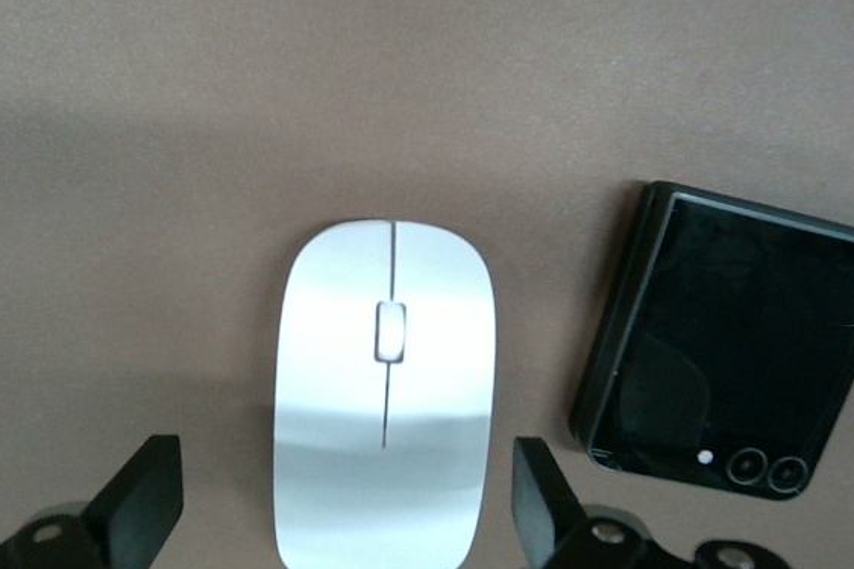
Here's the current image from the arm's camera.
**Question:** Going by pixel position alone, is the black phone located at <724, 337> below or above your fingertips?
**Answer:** In the picture, the black phone located at <724, 337> is above the fingertips.

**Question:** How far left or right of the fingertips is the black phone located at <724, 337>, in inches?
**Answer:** Roughly 4.2 in to the right for the black phone located at <724, 337>.

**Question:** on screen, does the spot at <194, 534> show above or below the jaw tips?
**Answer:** In the image, the spot at <194, 534> is below the jaw tips.

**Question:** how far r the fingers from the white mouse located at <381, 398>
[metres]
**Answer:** 0.032 m away.

